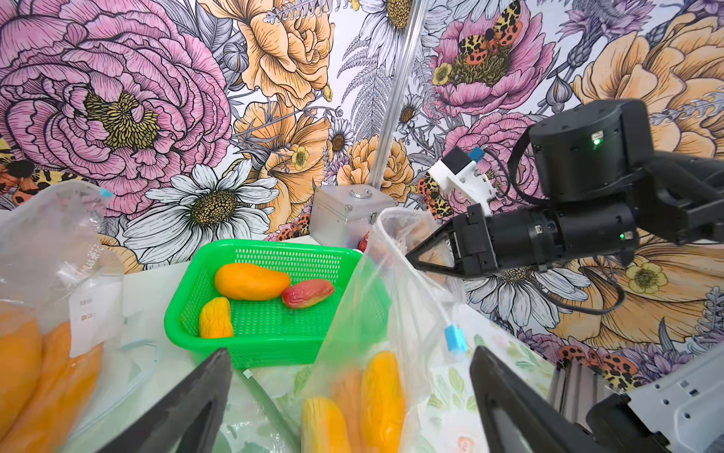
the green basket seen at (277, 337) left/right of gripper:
left
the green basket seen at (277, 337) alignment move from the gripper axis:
left by 11.4 cm / down by 22.8 cm
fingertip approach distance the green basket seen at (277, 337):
20.0 cm
